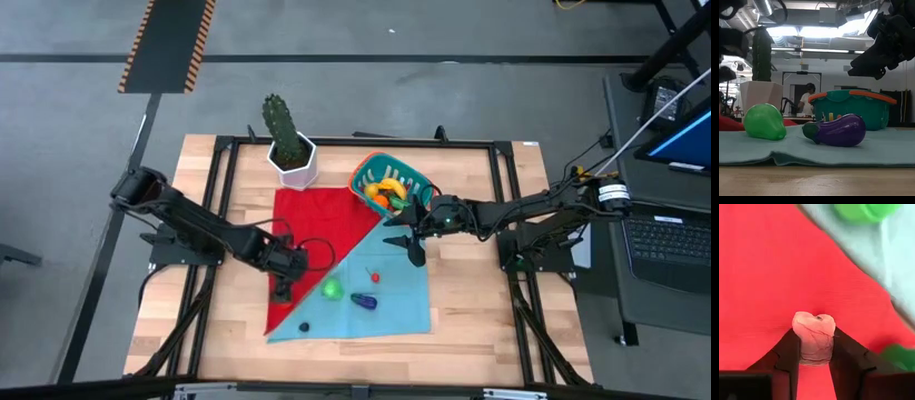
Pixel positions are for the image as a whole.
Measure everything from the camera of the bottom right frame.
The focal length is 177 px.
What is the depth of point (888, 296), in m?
0.13
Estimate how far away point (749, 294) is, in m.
0.12
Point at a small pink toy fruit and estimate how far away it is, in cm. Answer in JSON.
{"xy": [813, 333], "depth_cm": 9.1}
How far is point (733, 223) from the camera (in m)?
0.12
